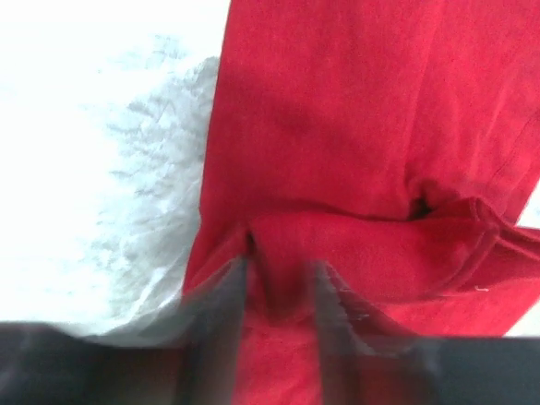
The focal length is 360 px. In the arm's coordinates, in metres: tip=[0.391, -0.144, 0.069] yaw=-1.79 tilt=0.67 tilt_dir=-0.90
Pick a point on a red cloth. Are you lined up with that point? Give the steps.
Red cloth: at (386, 133)
Spot straight below the gripper: (257, 242)
Gap right in the image: about 0.082 m
Gap up in the image: about 0.046 m
Image right, in the arm's axes = (cos(yaw), sin(yaw)) = (cos(-1.79), sin(-1.79)) = (-0.217, -0.976)
Image up, in the arm's axes = (-sin(yaw), cos(yaw)) = (0.976, -0.217)
Move = gap right * image right + gap up * image up = 0.082 * (-0.217, -0.976) + 0.046 * (0.976, -0.217) = (0.027, -0.090) m
New position = tip + move = (0.391, -0.144) + (0.027, -0.090) = (0.418, -0.234) m
Length of the move = sqrt(0.027^2 + (-0.090)^2) = 0.094 m
Lined up (within 0.02 m)? 0.094 >= 0.02, so no
